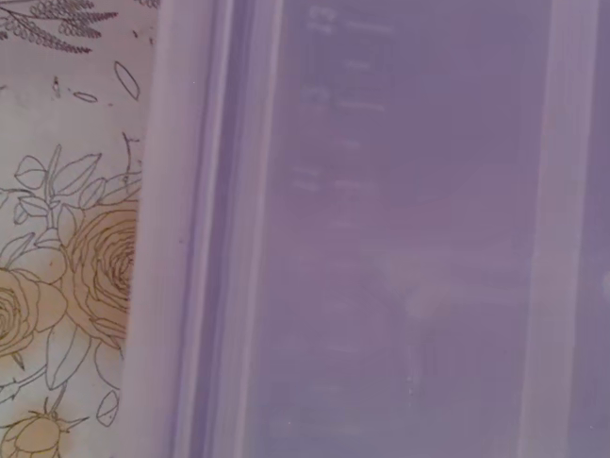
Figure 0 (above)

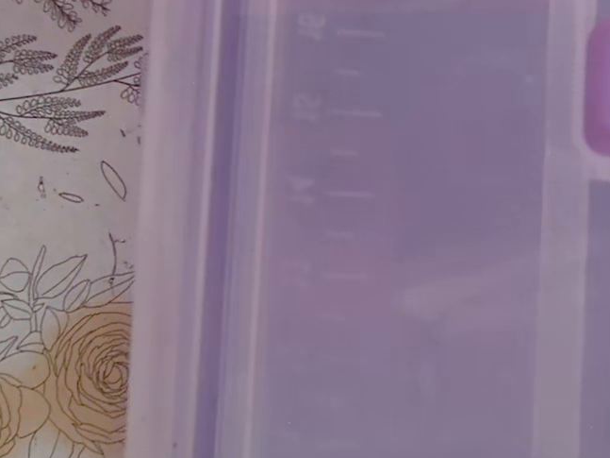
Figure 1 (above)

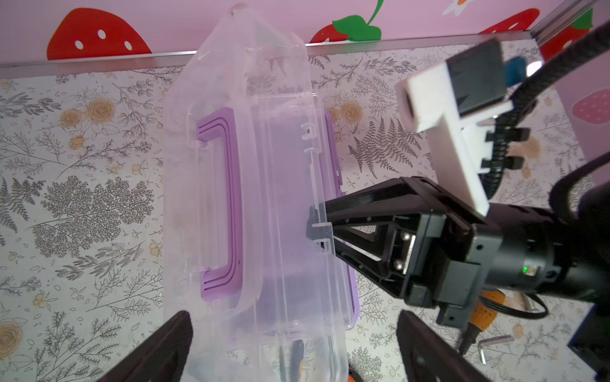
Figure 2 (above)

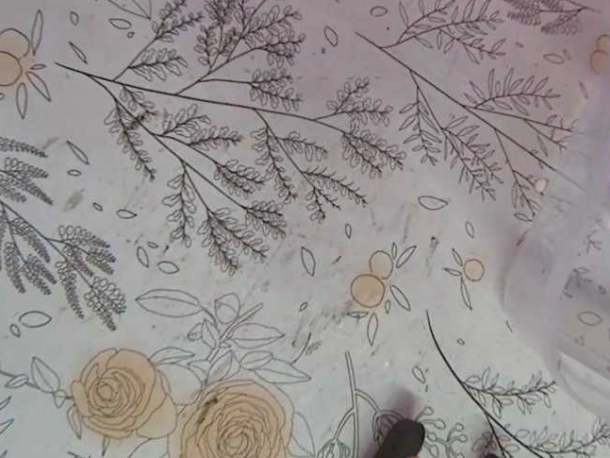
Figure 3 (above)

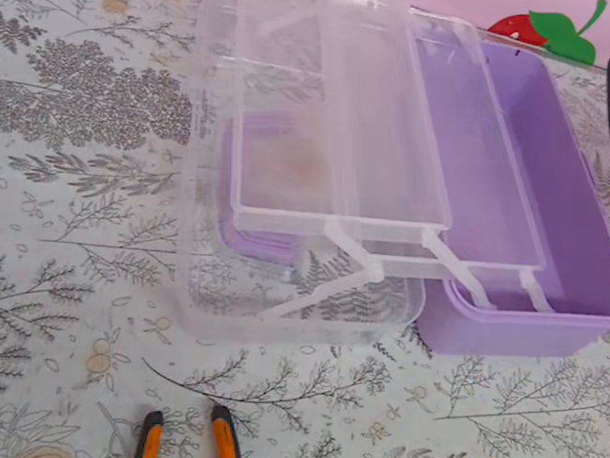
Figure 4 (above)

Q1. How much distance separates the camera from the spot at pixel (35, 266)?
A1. roughly 43.0 cm

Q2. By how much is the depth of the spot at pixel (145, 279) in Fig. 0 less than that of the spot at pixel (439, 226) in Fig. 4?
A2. 15.1 cm

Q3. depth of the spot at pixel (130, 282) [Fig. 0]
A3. roughly 21.6 cm

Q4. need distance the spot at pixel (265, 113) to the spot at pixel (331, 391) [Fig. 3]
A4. roughly 9.6 cm

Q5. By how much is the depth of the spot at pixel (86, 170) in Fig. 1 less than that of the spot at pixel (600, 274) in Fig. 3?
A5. 3.5 cm

